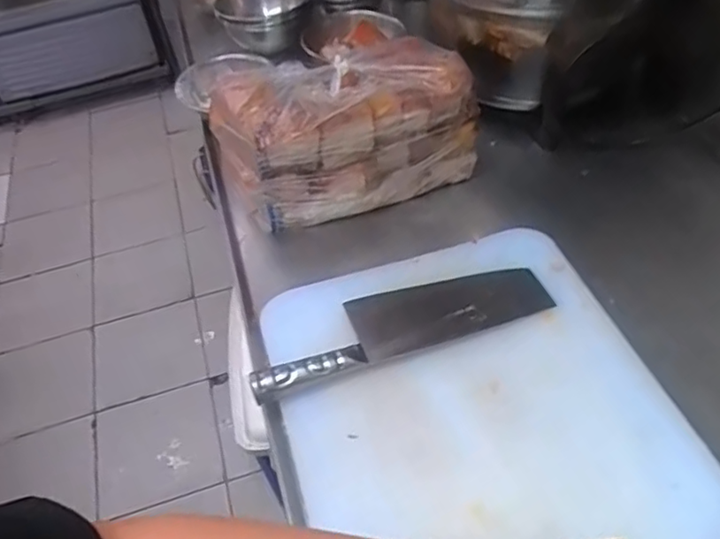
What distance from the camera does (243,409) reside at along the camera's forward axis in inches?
45.10

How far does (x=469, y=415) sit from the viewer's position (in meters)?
0.568

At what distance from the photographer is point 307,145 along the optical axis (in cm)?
68.0

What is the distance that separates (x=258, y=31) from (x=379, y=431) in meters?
0.802

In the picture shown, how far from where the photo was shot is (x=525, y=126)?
0.873 metres

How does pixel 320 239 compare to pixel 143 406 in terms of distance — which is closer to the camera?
pixel 320 239

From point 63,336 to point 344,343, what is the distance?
5.005 ft

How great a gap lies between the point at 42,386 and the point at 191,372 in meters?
0.427

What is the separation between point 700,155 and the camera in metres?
0.852

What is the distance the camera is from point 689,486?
0.504m

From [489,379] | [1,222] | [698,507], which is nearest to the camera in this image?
[698,507]

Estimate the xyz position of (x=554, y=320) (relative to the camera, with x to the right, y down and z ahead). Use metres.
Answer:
(0.197, 0.051, 0.620)

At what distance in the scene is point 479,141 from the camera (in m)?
0.879

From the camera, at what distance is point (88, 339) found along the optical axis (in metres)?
1.860

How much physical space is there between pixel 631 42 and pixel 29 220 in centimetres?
209.5

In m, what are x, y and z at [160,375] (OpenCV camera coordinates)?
(-0.621, 0.329, 1.907)

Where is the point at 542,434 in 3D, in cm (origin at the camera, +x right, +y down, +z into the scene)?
(16.4, 14.8, 55.1)

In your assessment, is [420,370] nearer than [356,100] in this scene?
Yes

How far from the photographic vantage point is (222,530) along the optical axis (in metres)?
0.352

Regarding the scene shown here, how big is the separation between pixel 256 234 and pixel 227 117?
147mm

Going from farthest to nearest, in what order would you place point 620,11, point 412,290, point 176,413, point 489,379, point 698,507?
point 176,413
point 620,11
point 412,290
point 489,379
point 698,507

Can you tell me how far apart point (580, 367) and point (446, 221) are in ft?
0.992
